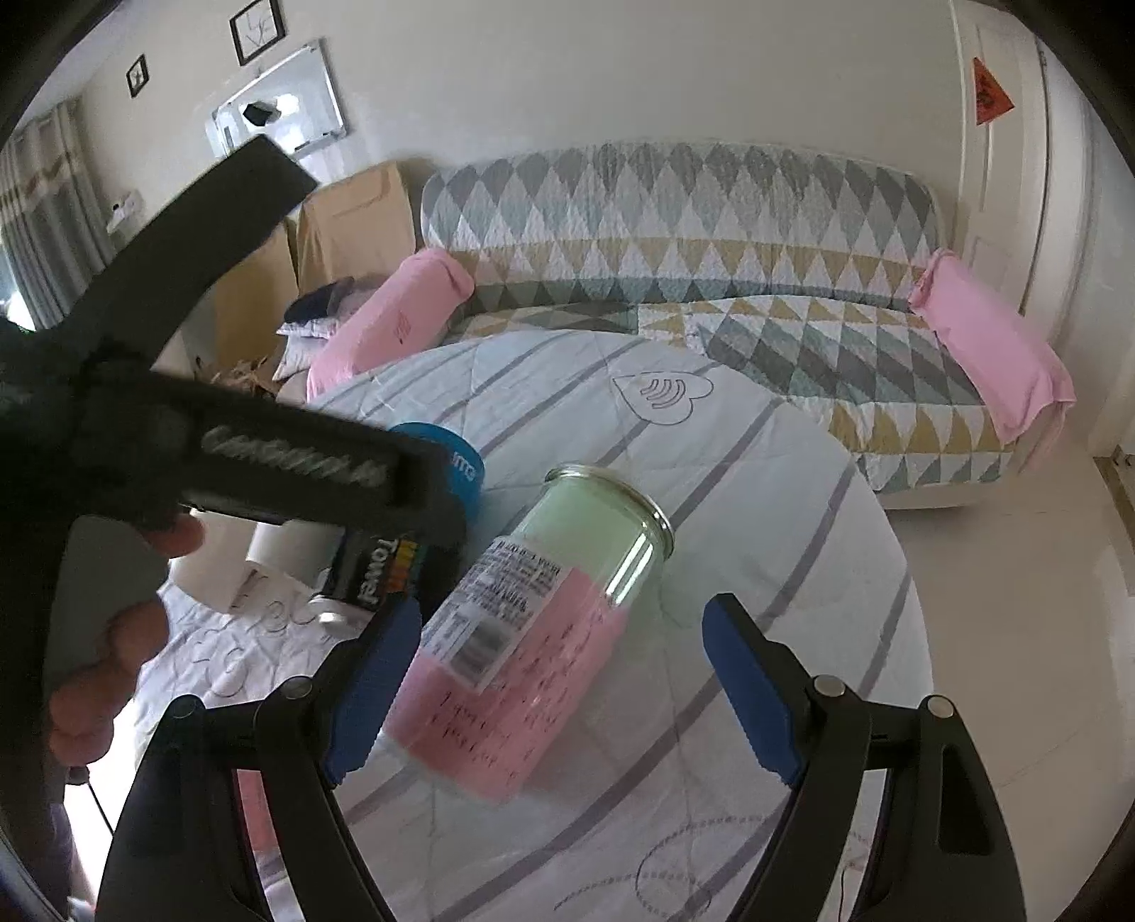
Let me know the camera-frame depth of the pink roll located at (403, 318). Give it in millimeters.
924 mm.
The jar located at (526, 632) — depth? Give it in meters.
0.136 m.
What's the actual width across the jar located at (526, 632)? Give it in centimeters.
5.9 cm.
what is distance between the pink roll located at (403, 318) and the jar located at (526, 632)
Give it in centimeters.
96.7 cm.
